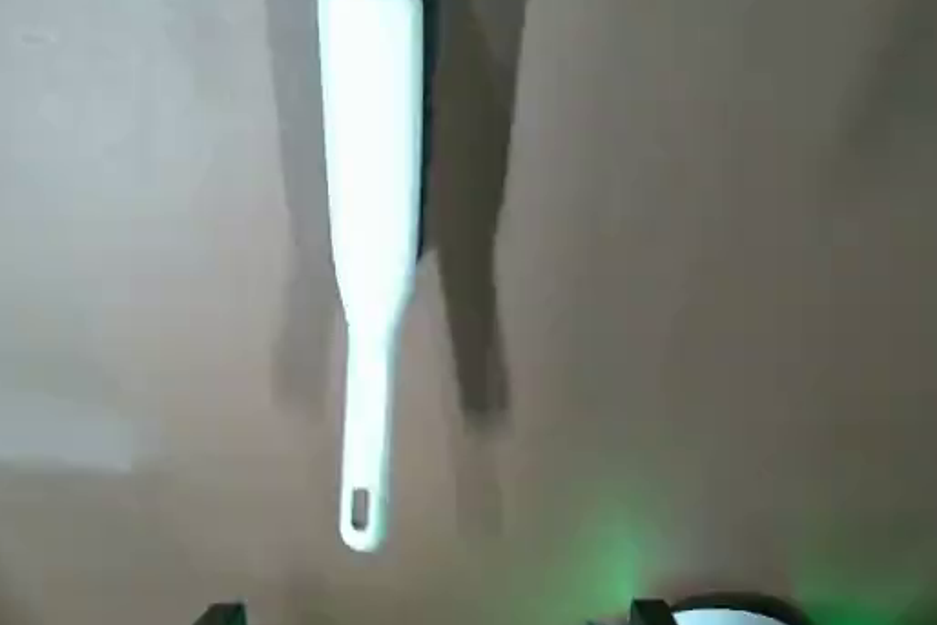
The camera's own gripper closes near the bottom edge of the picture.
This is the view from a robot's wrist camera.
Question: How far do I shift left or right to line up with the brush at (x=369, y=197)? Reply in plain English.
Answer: I need to move sideways to line up with the brush at (x=369, y=197), and the move is 4.0 centimeters to the left.

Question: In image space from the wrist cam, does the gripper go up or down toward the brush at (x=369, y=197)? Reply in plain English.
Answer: Going by the hand-eye camera, the hand must shift toward the brush at (x=369, y=197) up.

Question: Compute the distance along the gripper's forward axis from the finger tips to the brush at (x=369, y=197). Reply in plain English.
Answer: The brush at (x=369, y=197) lies ahead of the gripper tips, along the gripper axis, by 15.1 centimeters.

